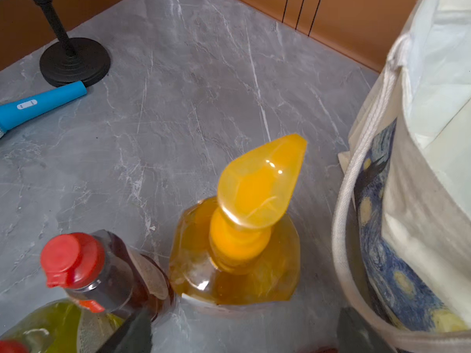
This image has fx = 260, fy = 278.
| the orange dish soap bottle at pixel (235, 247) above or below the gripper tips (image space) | above |
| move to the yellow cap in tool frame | right 0.5 centimetres / up 3.6 centimetres / forward 3.7 centimetres |
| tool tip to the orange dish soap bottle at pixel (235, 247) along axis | 4.4 centimetres |
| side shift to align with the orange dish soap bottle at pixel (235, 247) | left 0.6 centimetres |
